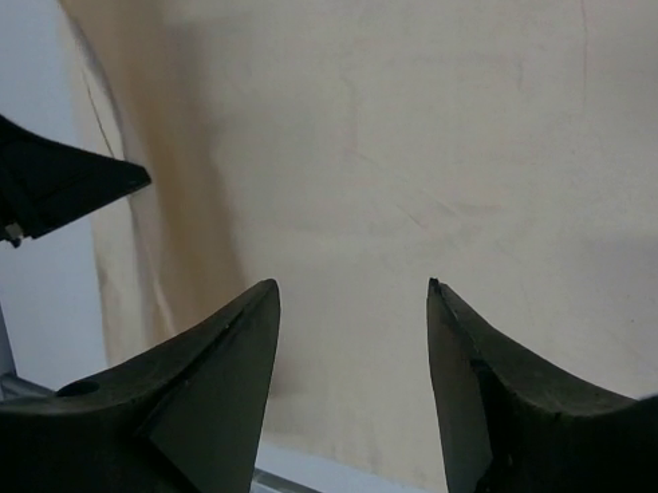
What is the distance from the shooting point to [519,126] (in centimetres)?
28.6

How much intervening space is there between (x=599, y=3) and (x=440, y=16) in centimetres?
8.7

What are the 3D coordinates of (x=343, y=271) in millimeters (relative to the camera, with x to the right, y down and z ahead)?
(11, 18, 384)

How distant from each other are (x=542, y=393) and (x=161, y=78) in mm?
443

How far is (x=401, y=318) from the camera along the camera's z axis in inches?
14.36

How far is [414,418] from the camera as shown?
379 millimetres

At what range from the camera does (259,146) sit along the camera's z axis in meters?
0.402

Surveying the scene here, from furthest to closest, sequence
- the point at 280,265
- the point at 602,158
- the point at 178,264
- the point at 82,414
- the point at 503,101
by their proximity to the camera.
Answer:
the point at 178,264
the point at 280,265
the point at 503,101
the point at 602,158
the point at 82,414

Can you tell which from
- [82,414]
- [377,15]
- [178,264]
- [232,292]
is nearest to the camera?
[82,414]

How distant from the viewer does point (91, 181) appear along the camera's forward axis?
362 mm

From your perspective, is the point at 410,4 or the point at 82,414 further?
the point at 410,4

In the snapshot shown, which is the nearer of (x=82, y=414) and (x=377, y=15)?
(x=82, y=414)

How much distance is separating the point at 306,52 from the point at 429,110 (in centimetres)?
10.1

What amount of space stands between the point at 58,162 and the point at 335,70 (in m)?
0.189

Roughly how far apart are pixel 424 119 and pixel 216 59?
182 mm

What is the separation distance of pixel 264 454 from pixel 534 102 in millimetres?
383

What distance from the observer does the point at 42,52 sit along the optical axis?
542 mm

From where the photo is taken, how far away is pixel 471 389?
85 millimetres

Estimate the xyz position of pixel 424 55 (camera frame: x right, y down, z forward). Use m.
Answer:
(0.057, -0.115, 0.308)

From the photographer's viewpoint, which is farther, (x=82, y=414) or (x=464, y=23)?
(x=464, y=23)

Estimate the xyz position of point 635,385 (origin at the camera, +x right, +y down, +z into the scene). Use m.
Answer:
(0.171, 0.078, 0.283)

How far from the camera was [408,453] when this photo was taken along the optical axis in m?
0.391

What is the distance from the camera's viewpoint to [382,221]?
13.97 inches
